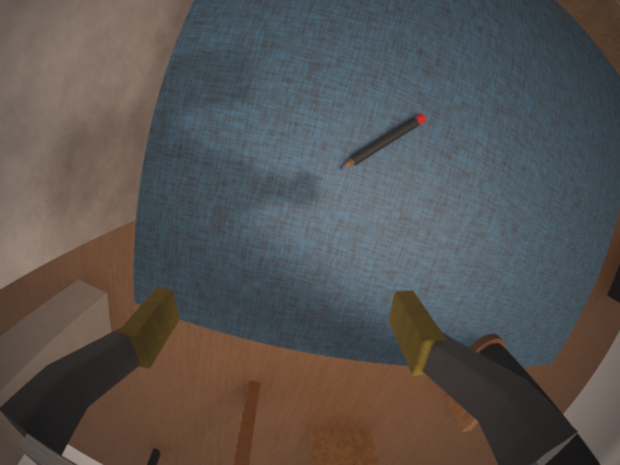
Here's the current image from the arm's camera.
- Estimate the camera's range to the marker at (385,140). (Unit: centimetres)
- roughly 28.2cm
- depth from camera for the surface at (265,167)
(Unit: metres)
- roughly 0.297m
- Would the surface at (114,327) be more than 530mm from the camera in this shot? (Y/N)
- Y
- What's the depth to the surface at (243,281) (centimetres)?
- roughly 33.4cm
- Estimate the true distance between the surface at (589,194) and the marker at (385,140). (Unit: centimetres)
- roughly 46.6cm
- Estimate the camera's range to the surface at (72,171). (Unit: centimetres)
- roughly 36.0cm
